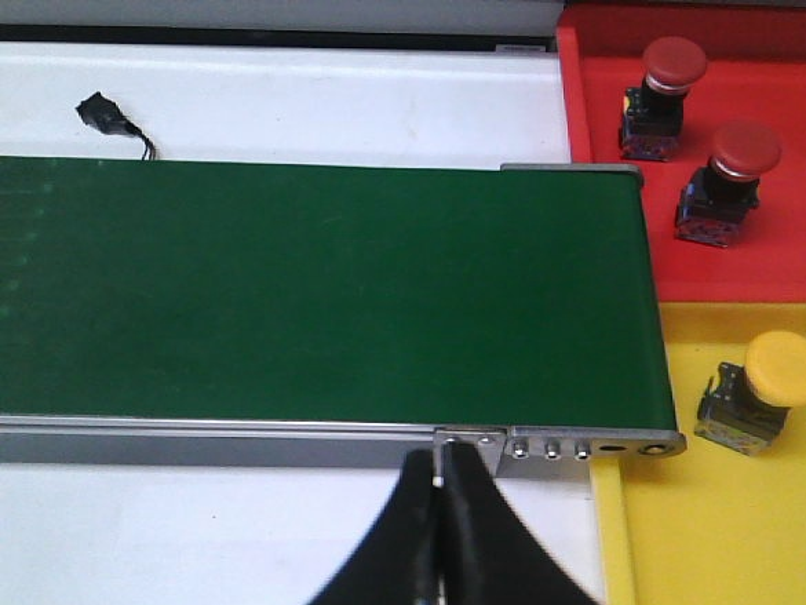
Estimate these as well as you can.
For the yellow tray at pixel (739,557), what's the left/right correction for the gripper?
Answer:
Right 14.7 centimeters
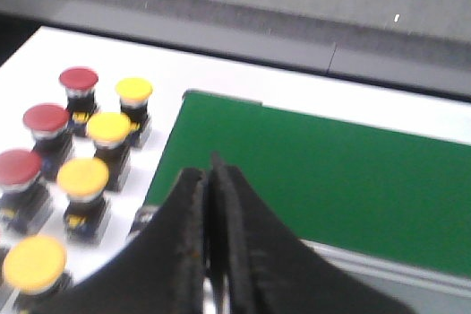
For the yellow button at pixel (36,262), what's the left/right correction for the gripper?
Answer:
Left 10.8 centimeters
